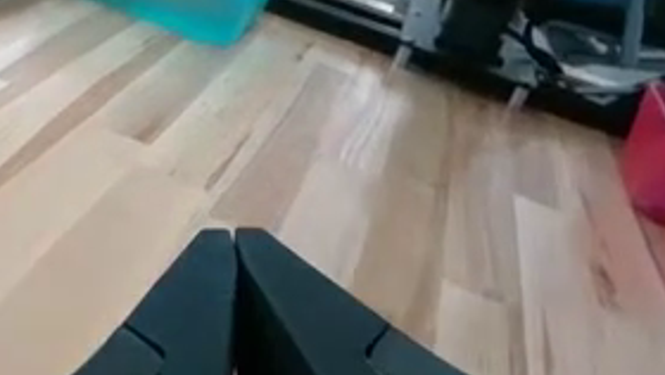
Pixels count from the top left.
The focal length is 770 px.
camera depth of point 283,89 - 23.3 inches
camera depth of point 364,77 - 26.6 inches
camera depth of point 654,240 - 22.7 inches
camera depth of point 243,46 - 25.4 inches
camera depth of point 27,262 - 12.7 inches
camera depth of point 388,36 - 29.2 inches
